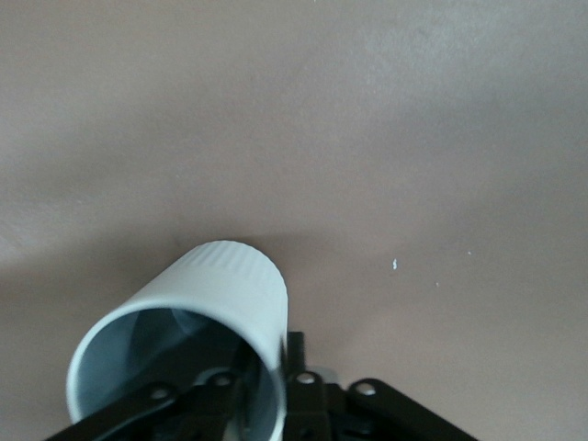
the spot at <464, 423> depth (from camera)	226 mm
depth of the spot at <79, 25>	184 mm
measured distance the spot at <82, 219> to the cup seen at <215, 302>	123 mm
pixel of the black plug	not in frame
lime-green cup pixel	not in frame
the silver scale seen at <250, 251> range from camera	no silver scale visible
